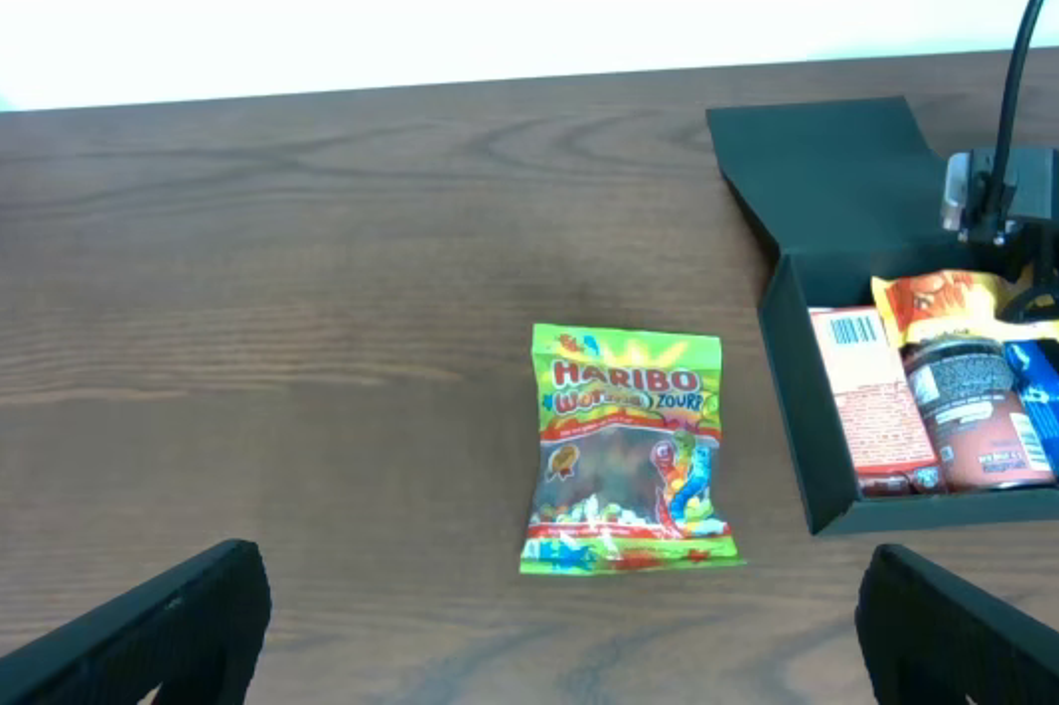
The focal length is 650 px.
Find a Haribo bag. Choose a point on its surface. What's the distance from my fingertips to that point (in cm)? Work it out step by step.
Where the fingertips would meet: pixel (550, 576), depth ~ 9.5 cm
Haribo bag: pixel (634, 473), depth ~ 42.6 cm
Forward = object depth - fingertip depth = 42.6 - 9.5 = 33.1 cm
Right of the fingertips ~ 5.2 cm
Down from the fingertips ~ 4.9 cm
Straight-line distance = sqrt(forward**2 + right**2 + down**2) = sqrt(33.1**2 + 5.2**2 + 4.9**2) = 33.9 cm
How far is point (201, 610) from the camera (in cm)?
7.9
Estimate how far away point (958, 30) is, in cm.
64.1
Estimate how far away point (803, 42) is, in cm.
64.7
